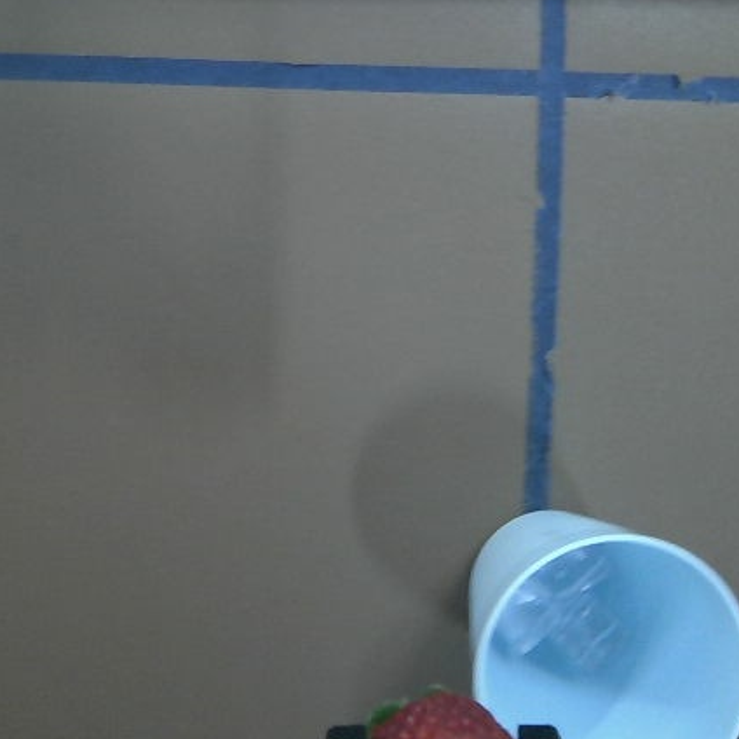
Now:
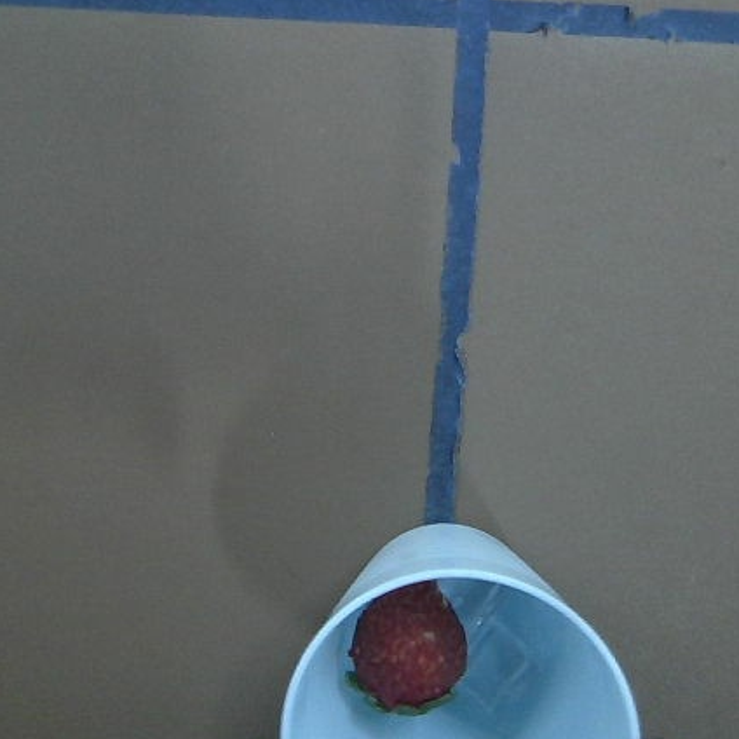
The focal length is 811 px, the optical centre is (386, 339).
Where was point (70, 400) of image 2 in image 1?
[220, 418]
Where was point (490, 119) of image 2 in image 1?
[567, 171]
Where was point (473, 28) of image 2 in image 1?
[551, 96]
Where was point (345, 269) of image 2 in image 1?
[452, 299]
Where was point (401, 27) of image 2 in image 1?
[491, 96]
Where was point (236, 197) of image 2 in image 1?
[357, 242]
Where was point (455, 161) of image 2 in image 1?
[540, 206]
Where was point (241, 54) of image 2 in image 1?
[357, 122]
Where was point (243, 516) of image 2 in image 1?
[372, 511]
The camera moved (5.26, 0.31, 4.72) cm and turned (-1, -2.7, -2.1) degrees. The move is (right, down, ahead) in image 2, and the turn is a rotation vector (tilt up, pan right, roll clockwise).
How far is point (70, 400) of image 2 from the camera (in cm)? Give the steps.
In image 1: (220, 418)
Lens distortion: small
With the camera's turn undone = (220, 418) rotated by (1, 2.7, 2.1) degrees = (257, 398)
Parallax in x = 257 - 70 = 187 px
Pixels from centre = 257 - 386 = -129 px
Depth = (focal length · move right - pixels from centre · move ahead) / parallax = (811 · 5.26 - (-129) · 4.72) / 187 = (4265.86 - (-608.88)) / 187 = 4874.74 / 187 = 26.1 cm
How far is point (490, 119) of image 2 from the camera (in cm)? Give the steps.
In image 1: (567, 171)
Lens distortion: small
With the camera's turn undone = (567, 171) rotated by (1, 2.7, 2.1) degrees = (615, 162)
Parallax in x = 615 - 490 = 125 px
Pixels from centre = 615 - 386 = 229 px
Depth = (focal length · move right - pixels from centre · move ahead) / parallax = (811 · 5.26 - 229 · 4.72) / 125 = (4265.86 - 1080.88) / 125 = 3184.98 / 125 = 25.5 cm
